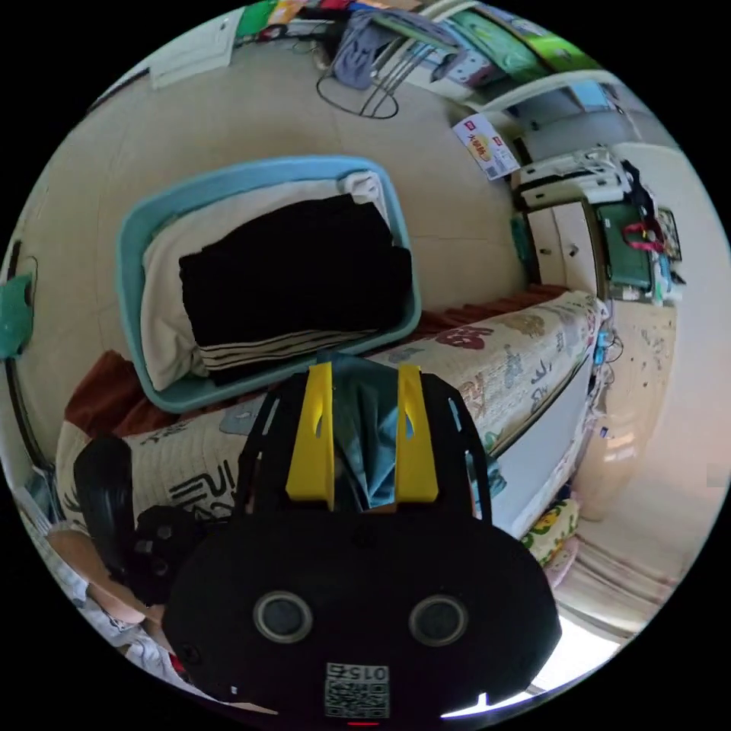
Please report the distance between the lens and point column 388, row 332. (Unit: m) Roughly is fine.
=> Around 0.45 metres.
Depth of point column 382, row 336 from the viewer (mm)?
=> It's 439 millimetres away.
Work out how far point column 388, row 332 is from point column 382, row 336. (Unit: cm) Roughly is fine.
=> I get 2 centimetres.
